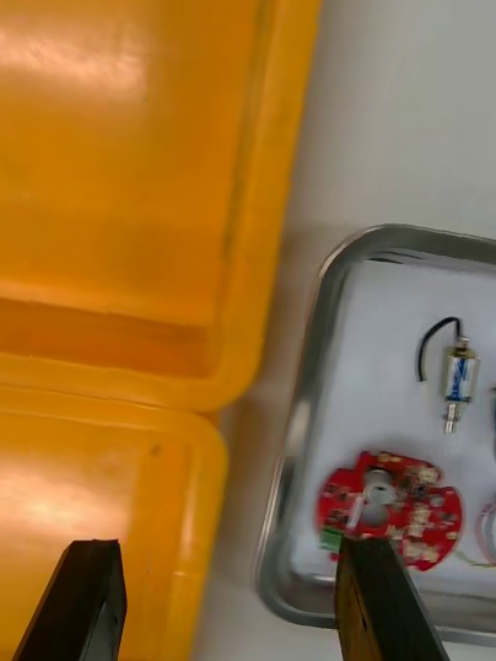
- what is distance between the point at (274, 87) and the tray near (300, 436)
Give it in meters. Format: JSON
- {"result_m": 0.178}
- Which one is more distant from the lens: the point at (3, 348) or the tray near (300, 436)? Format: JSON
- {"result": "tray near (300, 436)"}
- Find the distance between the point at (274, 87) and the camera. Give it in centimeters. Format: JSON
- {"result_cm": 18.2}
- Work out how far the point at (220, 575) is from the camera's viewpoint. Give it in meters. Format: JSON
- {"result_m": 0.335}
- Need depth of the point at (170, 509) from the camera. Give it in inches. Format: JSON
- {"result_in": 12.4}
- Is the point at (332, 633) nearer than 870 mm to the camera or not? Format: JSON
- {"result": true}
